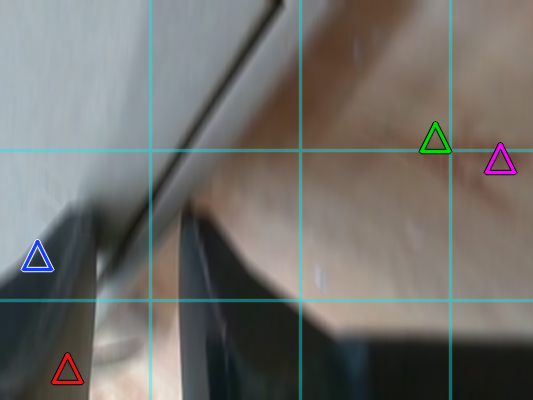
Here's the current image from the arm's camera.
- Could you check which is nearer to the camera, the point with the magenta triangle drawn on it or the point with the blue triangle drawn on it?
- That would be the point with the blue triangle drawn on it.
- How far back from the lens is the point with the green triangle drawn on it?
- Somewhere near 0.134 meters.
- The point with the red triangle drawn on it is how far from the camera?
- Approximately 0.091 meters.
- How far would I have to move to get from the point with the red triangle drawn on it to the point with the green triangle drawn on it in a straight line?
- Roughly 0.077 meters in a straight line.
